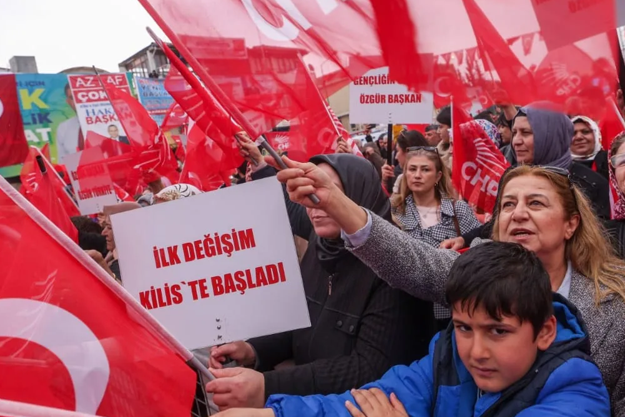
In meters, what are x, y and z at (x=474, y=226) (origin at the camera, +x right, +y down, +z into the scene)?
(1.26, 0.14, 4.17)

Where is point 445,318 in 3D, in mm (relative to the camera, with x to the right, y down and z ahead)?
(594, 483, 2427)

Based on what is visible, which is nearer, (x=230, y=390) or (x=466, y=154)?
(x=230, y=390)

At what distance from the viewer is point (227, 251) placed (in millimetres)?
2280

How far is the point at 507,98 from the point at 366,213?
147 centimetres

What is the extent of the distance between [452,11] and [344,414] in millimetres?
1863

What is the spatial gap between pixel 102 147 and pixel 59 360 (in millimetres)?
7496

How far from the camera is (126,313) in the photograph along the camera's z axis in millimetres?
1593

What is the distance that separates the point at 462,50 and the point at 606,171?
95.6 inches

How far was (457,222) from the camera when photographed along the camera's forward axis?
419cm

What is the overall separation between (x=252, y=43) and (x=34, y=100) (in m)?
20.6

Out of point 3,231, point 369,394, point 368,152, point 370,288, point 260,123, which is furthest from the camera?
point 368,152

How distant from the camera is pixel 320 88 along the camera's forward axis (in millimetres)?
3538

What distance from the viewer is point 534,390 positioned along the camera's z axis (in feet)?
4.89

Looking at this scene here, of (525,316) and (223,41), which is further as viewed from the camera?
(223,41)

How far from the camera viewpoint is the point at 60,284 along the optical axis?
1473mm

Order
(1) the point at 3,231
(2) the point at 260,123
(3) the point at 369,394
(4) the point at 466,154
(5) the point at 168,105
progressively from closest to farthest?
(1) the point at 3,231
(3) the point at 369,394
(2) the point at 260,123
(4) the point at 466,154
(5) the point at 168,105

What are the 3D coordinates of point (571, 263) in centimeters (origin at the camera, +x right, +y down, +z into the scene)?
(103, 22, 213)

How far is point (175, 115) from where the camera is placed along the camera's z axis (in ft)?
28.4

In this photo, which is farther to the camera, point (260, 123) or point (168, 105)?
point (168, 105)

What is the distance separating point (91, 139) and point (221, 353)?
265 inches

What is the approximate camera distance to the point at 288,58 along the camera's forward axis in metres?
2.61

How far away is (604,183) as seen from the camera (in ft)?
12.2
